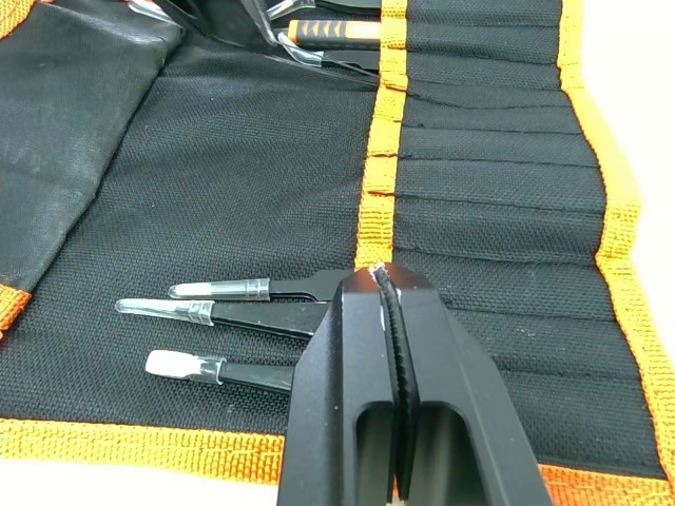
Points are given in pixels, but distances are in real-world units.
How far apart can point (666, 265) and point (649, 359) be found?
1.09 inches

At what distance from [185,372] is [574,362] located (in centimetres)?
9.2

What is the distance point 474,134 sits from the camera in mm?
136

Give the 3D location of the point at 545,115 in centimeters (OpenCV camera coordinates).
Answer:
(7.3, -4.7, 14.2)

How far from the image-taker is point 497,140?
0.134 metres

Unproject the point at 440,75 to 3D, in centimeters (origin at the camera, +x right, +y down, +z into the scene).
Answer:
(3.8, -6.5, 15.2)

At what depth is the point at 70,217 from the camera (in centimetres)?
11.7

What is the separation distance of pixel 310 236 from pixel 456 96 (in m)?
0.079

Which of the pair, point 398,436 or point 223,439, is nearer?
point 398,436

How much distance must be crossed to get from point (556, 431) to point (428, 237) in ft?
0.177

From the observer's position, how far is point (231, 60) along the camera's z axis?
0.512 feet

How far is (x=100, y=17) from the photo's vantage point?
156 mm

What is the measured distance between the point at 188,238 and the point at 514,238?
3.57 inches

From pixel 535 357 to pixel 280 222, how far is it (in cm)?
7.6

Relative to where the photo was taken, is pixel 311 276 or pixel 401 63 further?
pixel 401 63

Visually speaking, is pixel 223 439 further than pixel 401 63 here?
No

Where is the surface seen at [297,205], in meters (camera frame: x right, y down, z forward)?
(-0.012, -0.013, 0.123)

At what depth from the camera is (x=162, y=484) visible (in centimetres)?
8.6

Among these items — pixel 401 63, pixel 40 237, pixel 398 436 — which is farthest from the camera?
pixel 401 63

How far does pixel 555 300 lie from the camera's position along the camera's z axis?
0.104 metres

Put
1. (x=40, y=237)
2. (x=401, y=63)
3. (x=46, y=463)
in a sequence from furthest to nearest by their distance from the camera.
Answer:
1. (x=401, y=63)
2. (x=40, y=237)
3. (x=46, y=463)

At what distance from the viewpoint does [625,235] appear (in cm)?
10.9

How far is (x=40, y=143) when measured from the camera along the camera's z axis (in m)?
0.132
